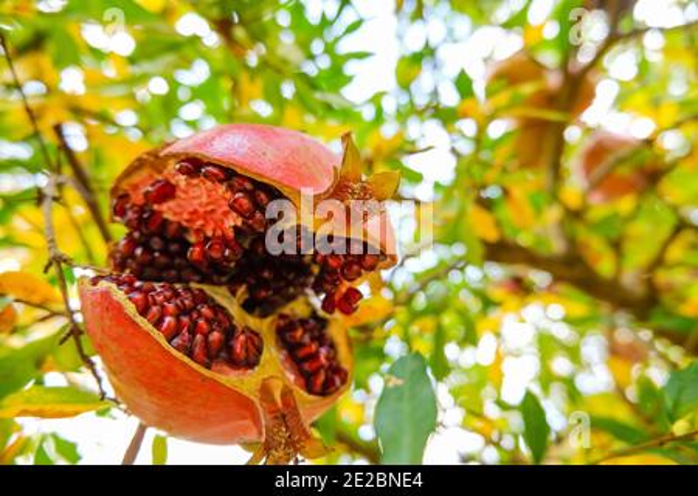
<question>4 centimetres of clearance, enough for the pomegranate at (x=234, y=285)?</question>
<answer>No.</answer>
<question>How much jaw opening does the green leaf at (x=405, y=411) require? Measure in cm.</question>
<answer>Approx. 1.9 centimetres.</answer>
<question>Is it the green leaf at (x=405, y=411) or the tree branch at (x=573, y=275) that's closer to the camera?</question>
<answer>The green leaf.</answer>
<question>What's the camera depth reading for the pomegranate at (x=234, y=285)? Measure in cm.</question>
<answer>Approx. 52.2 centimetres.</answer>
